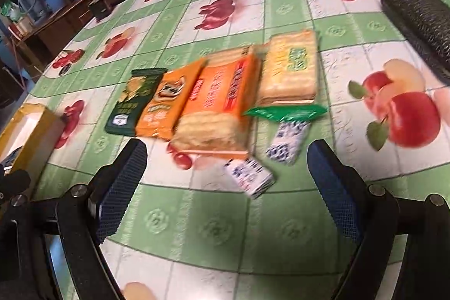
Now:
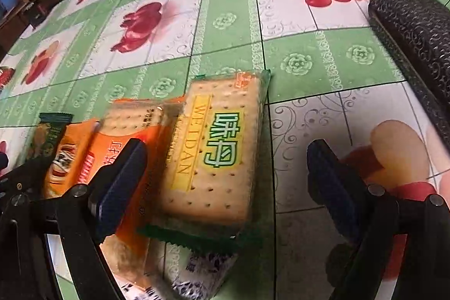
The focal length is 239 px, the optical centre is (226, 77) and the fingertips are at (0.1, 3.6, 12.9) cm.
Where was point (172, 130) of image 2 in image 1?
[261, 62]
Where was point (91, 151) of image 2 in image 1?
[200, 77]
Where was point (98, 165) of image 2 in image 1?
[208, 83]
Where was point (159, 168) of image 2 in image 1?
[257, 78]
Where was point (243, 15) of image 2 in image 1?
[297, 6]
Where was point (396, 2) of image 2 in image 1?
out of view
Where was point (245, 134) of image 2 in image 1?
[310, 56]
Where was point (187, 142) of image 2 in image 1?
[275, 62]
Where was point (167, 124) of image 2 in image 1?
[256, 58]
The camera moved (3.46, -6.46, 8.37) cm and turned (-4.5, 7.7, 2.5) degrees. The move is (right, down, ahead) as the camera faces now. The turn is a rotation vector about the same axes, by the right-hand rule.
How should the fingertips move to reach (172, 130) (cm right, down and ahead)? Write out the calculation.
Same point in image 1: (261, 62)
Lens distortion: small
Without the rotation = (261, 62) rotated by (4.5, -7.7, -2.5) degrees = (228, 42)
Disparity in y = 42 - 130 = -88 px
Pixels from centre = 42 - 77 = -35 px
Depth = (focal length * move down - pixels from centre * move ahead) / disparity = (239 * (-6.46) - (-35) * 8.37) / (-88) = (-1543.94 - (-292.95)) / (-88) = -1250.99 / (-88) = 14.2 cm
Right of the camera: about -3.3 cm
Down from the camera: about 3.3 cm
Offset = (right, down, depth) - fingertips = (-3.3, 3.3, 14.2) - (0.1, 3.6, 12.9) = (-3.4, -0.3, 1.3) cm
Is that point where the fingertips would close? maybe
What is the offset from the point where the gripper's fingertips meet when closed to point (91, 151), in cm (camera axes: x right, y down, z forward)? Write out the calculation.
Same point in image 1: (200, 77)
Lens distortion: too large to triangulate
Depth: about 13.2 cm
Right of the camera: about -8.8 cm
Down from the camera: about 4.9 cm
Offset = (right, down, depth) - fingertips = (-8.8, 4.9, 13.2) - (0.1, 3.6, 12.9) = (-8.9, 1.3, 0.3) cm
Is that point where the fingertips would close? no
